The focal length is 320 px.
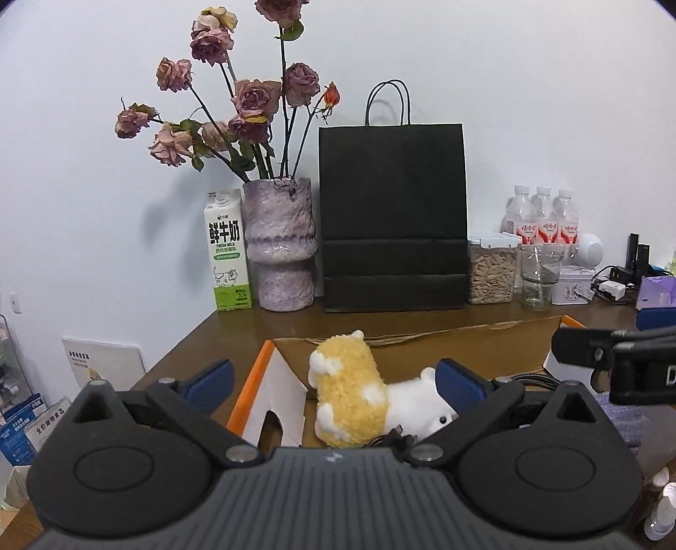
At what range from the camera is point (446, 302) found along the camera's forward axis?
0.541 metres

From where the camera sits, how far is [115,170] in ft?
2.129

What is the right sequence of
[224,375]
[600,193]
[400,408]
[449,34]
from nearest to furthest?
[224,375] → [400,408] → [449,34] → [600,193]

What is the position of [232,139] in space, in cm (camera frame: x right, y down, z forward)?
(-18.3, -25.5, 50.0)

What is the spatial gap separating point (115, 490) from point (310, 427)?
0.819 ft

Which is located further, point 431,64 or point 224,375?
point 431,64

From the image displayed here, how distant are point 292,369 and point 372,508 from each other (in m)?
0.275

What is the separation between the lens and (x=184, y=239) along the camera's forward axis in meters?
0.683

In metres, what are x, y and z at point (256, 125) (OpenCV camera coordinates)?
(-0.118, -0.233, 0.417)

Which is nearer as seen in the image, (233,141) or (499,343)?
(499,343)

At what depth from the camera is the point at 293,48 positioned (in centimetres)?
54.3

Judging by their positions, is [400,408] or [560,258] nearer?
[400,408]

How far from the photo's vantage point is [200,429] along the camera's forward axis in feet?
0.217

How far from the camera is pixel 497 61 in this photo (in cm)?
50.5

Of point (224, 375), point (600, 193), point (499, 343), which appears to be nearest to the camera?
point (224, 375)

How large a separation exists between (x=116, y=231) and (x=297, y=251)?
1.797 feet

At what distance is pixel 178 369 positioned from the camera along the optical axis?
1.249 feet

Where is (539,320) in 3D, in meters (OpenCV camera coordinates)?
(0.227, 0.042, 0.297)

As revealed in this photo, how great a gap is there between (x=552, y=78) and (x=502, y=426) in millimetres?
819

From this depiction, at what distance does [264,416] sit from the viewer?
0.216 meters

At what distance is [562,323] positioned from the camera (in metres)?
0.291

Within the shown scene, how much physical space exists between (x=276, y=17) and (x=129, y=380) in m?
1.012
